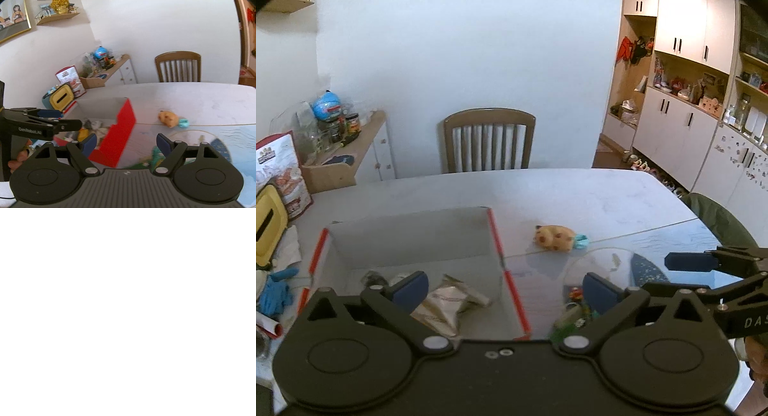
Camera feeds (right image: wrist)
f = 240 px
open gripper how much for the tan animal toy at [555, 238] in cm? Answer in a sentence.
The breadth of the tan animal toy at [555, 238] is about 4.5 centimeters.
depth from camera for the chair at [488, 141]
Measure in cm. Answer in a sentence.
Seen from the camera, the chair at [488, 141] lies at a depth of 119.8 centimeters.
